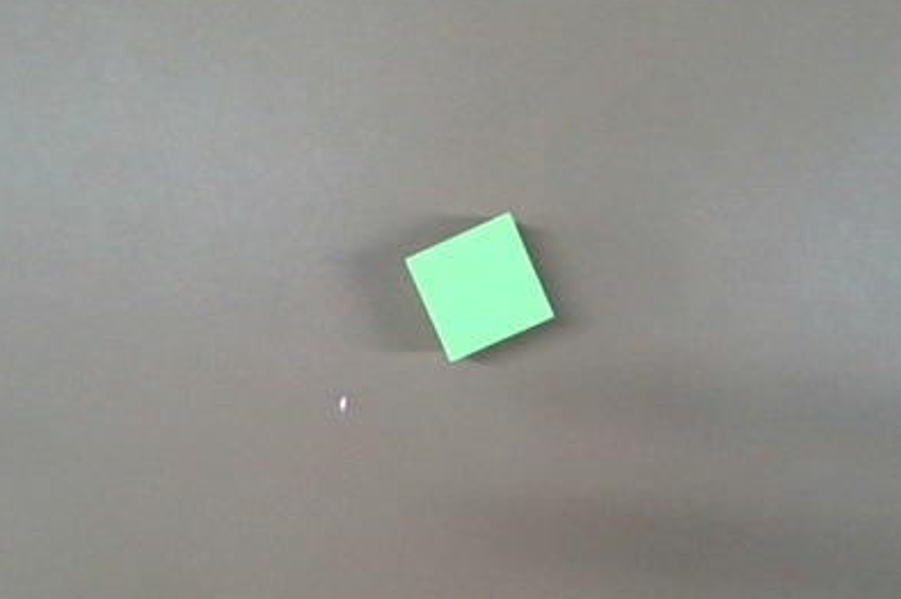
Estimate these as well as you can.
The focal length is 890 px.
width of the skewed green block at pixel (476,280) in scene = 6.0 cm
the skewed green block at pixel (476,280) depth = 47.3 cm
